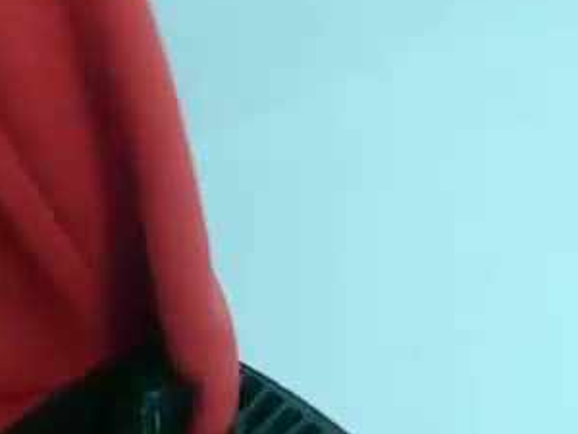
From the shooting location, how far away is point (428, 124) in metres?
0.586

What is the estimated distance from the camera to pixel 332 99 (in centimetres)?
59.1

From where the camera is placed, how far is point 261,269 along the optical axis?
0.596 metres

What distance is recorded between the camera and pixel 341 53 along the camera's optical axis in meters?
0.587

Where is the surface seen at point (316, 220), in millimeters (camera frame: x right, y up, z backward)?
(19, -3, -593)

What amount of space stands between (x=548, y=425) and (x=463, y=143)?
0.194 metres

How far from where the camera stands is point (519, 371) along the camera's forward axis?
58.1 cm

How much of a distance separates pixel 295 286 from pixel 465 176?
0.445 ft

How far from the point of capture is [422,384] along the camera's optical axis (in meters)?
0.584

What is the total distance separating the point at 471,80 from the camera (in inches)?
22.96

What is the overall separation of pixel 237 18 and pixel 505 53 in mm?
179

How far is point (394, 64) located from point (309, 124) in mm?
69

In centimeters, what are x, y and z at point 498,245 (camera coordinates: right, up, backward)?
(13.9, -1.9, -58.3)

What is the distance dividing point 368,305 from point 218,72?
0.189 meters

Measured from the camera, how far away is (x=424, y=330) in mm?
585

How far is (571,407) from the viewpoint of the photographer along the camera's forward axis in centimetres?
57.8

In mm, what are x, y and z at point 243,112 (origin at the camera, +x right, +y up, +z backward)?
(-31, 72, -598)

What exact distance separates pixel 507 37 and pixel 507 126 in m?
0.058
